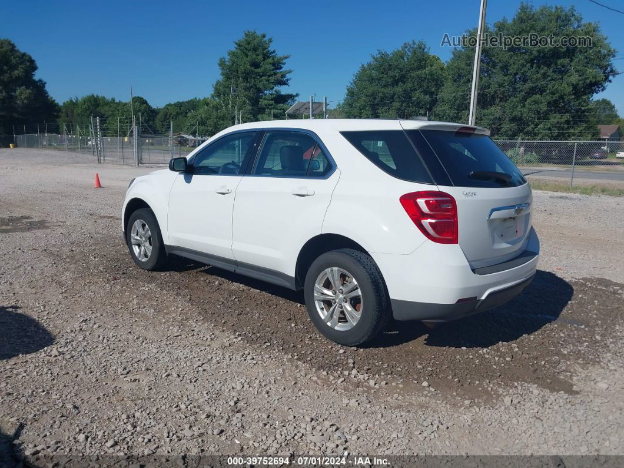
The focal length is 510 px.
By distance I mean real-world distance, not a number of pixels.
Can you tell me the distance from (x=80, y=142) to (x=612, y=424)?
49.1 metres

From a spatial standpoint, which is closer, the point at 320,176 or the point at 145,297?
the point at 320,176

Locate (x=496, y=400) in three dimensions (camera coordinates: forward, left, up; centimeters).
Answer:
(341, -124, -112)

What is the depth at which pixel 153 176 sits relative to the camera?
6008mm

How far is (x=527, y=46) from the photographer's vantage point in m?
39.5

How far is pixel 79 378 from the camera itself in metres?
3.58

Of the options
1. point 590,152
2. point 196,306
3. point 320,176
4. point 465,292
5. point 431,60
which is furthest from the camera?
point 431,60

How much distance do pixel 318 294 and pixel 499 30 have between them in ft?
147

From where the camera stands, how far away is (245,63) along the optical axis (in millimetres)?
47625

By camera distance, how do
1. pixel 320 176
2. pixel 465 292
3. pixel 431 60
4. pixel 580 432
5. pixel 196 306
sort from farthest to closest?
pixel 431 60, pixel 196 306, pixel 320 176, pixel 465 292, pixel 580 432

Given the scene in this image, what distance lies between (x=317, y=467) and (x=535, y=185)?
56.7 feet

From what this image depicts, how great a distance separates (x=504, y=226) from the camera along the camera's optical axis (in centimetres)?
395

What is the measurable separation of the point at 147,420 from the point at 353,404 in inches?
51.2

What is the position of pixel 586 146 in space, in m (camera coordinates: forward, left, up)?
(33.47, -18.14, 5.76)

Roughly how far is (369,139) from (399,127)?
10.5 inches

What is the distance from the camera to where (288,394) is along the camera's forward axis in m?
3.44

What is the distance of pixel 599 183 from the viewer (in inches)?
902

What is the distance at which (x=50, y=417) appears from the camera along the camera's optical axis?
3088mm

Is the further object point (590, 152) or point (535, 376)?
point (590, 152)

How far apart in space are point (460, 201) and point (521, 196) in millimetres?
872

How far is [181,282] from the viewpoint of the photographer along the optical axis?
5.81 metres

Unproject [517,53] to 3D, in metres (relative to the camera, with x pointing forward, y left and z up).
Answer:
(40.41, -16.41, 14.37)
